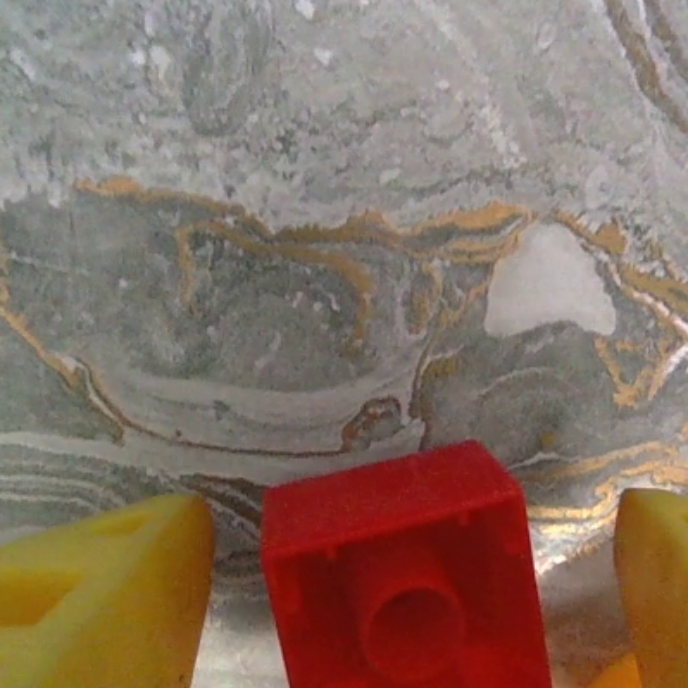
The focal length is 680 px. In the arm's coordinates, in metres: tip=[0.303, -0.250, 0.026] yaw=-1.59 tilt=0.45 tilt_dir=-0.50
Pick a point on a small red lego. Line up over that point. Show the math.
Small red lego: pixel (402, 575)
Where the gripper would land: (411, 529)
Offset right in the image ≈ -0.003 m
Offset up in the image ≈ -0.001 m
Image right, in the arm's axes = (cos(yaw), sin(yaw)) = (cos(-1.59), sin(-1.59)) = (-0.019, -1.000)
Image up, in the arm's axes = (-sin(yaw), cos(yaw)) = (1.000, -0.019)
Move = offset right * image right + offset up * image up = -0.003 * (-0.019, -1.000) + (-0.001) * (1.000, -0.019) = (-0.001, 0.003) m
Target = tip + move = (0.303, -0.250) + (-0.001, 0.003) = (0.302, -0.247) m
Length of the move = sqrt((-0.001)^2 + 0.003^2) = 0.003 m
Lined up before the move (within 0.02 m)? 0.003 < 0.02, so yes
